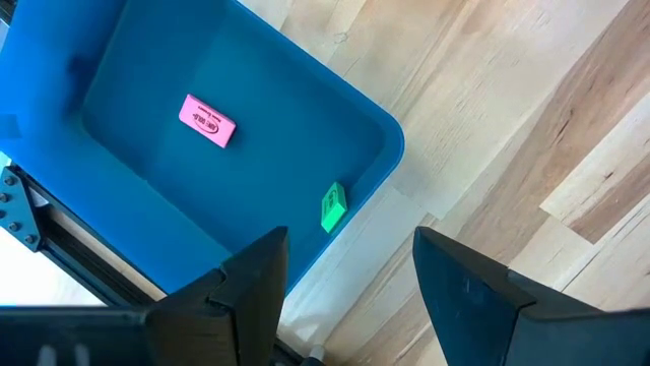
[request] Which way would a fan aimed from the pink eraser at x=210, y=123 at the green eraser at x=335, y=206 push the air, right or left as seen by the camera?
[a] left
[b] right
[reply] b
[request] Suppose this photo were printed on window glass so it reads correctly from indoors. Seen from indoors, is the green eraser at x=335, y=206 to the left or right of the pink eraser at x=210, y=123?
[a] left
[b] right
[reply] b
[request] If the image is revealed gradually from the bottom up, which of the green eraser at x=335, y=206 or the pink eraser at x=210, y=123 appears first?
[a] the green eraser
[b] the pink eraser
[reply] a
